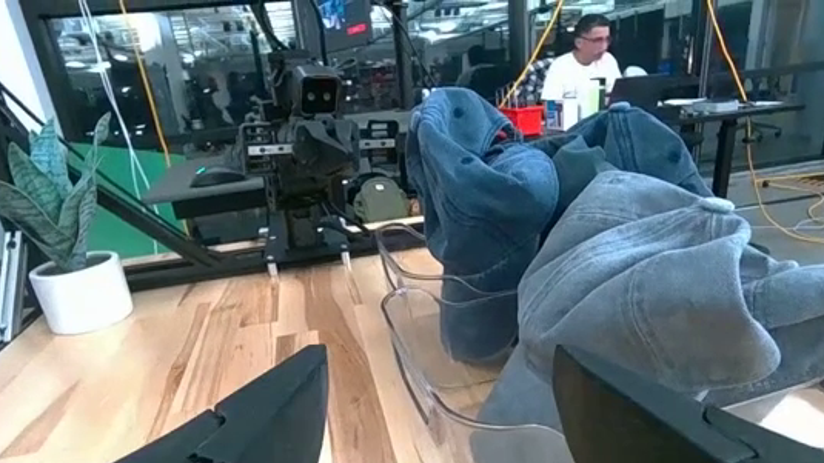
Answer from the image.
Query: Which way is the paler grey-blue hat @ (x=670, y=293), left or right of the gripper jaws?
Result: From what I can see, right.
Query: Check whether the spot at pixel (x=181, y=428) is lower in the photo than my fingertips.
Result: Yes.
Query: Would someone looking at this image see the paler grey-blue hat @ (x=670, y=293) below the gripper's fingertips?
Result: No.
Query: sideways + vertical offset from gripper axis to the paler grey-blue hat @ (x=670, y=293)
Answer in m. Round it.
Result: You'd move 0.11 m to the right and 0.03 m down.
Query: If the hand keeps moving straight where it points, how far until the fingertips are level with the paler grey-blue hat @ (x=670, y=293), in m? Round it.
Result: About 0.11 m along the axis.
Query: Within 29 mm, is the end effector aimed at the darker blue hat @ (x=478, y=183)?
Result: No.
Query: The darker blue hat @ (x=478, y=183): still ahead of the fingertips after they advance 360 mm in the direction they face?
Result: No.
